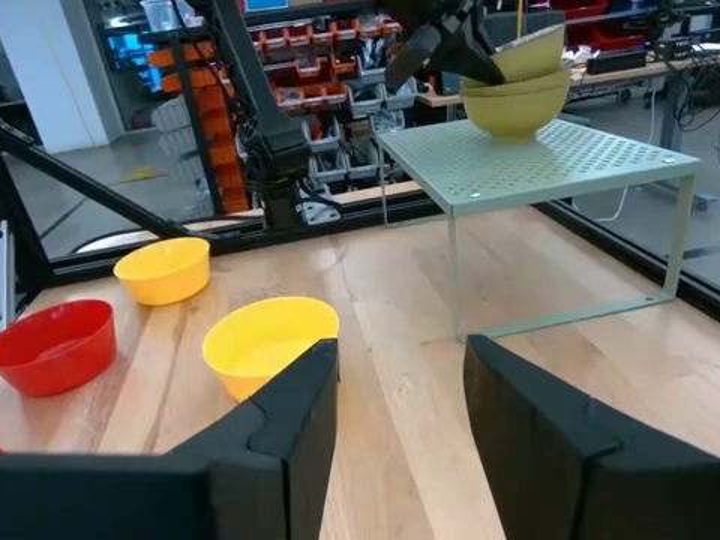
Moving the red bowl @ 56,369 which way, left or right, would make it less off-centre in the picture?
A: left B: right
B: right

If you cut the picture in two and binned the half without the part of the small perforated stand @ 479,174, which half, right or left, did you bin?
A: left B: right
A: left

